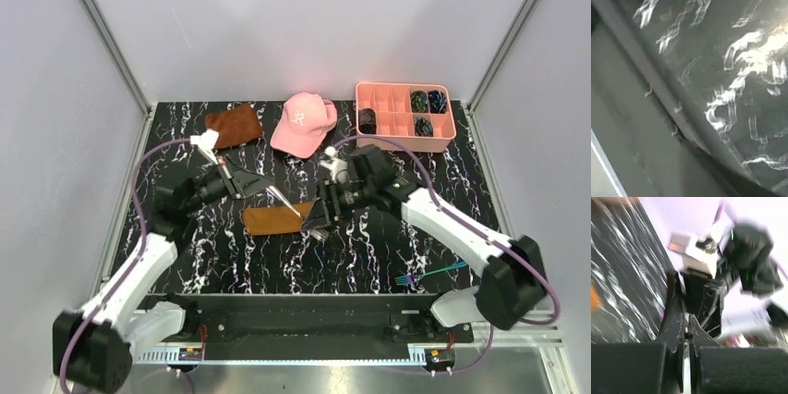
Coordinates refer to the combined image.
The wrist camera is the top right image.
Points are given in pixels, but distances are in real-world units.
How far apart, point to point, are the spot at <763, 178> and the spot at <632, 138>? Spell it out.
Fifteen centimetres
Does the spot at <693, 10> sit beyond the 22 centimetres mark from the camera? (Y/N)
Y
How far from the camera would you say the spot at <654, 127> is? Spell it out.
Forty centimetres
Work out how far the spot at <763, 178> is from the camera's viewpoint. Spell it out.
Thirty-three centimetres
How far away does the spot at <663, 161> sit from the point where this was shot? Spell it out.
Forty centimetres
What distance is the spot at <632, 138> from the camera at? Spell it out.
Forty-three centimetres
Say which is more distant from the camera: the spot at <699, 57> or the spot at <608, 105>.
The spot at <608, 105>
